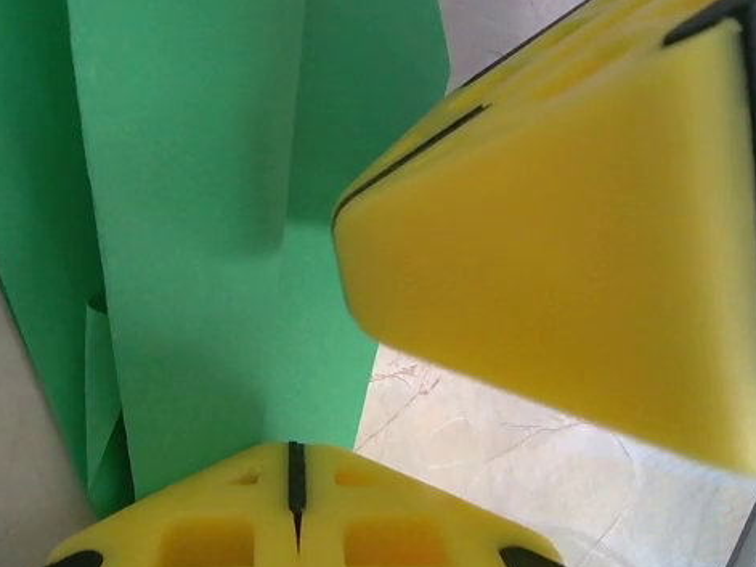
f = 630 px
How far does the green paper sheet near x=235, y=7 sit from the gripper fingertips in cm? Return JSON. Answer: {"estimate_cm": 6.7}
